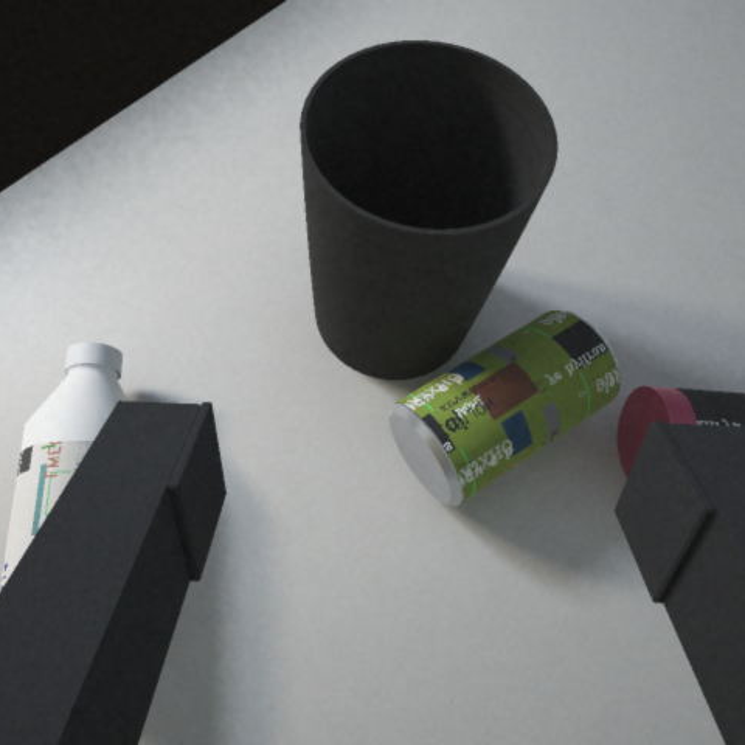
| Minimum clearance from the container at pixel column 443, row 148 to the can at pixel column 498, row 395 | 1.3 cm |
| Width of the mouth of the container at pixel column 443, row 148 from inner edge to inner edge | 10.8 cm |
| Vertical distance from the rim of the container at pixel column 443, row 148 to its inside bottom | 15.6 cm |
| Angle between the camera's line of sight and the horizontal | 66 deg |
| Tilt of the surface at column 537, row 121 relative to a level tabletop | 89 deg |
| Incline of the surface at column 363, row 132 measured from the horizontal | 89 deg |
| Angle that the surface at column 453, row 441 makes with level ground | 12 deg |
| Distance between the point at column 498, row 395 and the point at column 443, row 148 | 14.4 cm |
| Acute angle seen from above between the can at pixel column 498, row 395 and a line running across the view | 33 deg |
